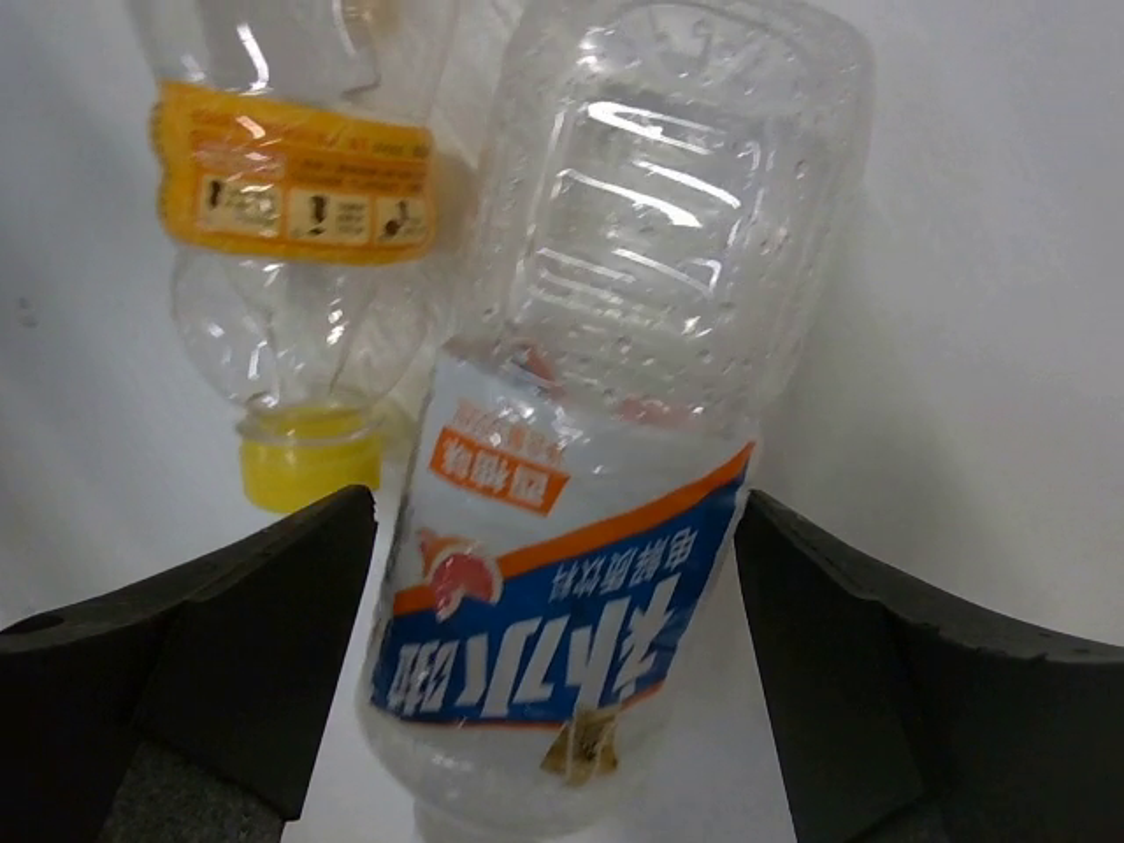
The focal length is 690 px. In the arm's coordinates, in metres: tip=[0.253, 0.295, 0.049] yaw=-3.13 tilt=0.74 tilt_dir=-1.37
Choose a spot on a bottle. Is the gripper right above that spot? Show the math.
Bottle: at (677, 153)
Going straight down, the gripper lands at: (550, 505)
Offset right in the image ≈ 0.027 m
Offset up in the image ≈ 0.066 m
Image right, in the arm's axes = (cos(yaw), sin(yaw)) = (cos(-3.13), sin(-3.13)) = (-1.000, -0.012)
Image up, in the arm's axes = (-sin(yaw), cos(yaw)) = (0.012, -1.000)
Move = offset right × image right + offset up × image up = 0.027 × (-1.000, -0.012) + 0.066 × (0.012, -1.000) = (-0.026, -0.066) m
Goal = tip + move = (0.253, 0.295) + (-0.026, -0.066) = (0.227, 0.229) m
Distance to move = √((-0.026)² + (-0.066)²) = 0.071 m
Lined up (within 0.02 m)? 0.071 ≥ 0.02, so no
